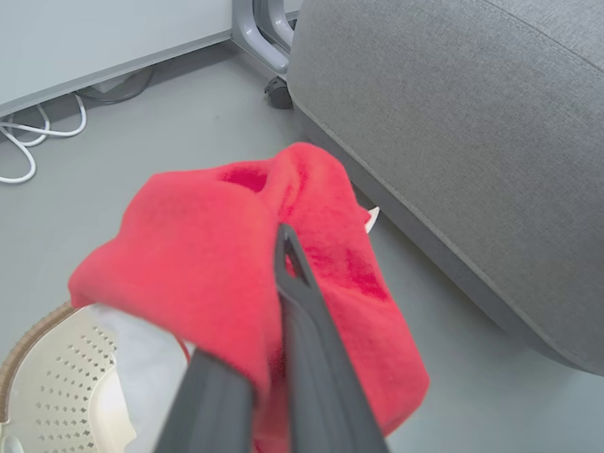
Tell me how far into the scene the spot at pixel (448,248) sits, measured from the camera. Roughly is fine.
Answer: roughly 0.41 meters
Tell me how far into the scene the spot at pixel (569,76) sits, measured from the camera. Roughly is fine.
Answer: roughly 0.26 meters
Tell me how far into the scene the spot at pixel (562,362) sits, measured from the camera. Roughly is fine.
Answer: roughly 0.38 meters
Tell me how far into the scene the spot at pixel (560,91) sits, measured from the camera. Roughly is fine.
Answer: roughly 0.26 meters
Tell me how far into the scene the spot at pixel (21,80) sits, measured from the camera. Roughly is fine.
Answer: roughly 0.46 meters
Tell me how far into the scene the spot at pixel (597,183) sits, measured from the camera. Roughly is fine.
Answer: roughly 0.26 meters
